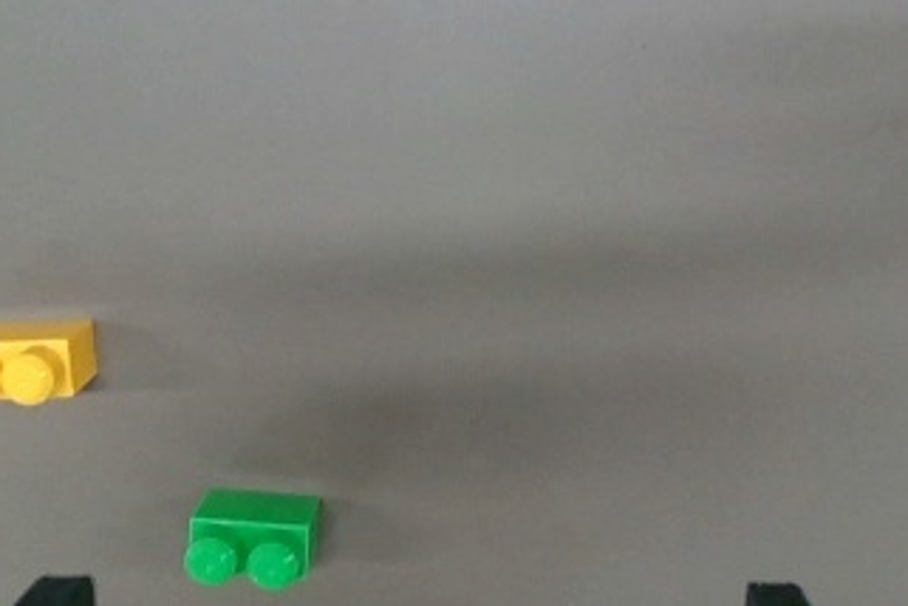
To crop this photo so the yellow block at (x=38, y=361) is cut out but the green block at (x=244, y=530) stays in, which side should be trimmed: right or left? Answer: left
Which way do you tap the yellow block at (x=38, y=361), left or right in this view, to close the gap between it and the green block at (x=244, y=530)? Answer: right
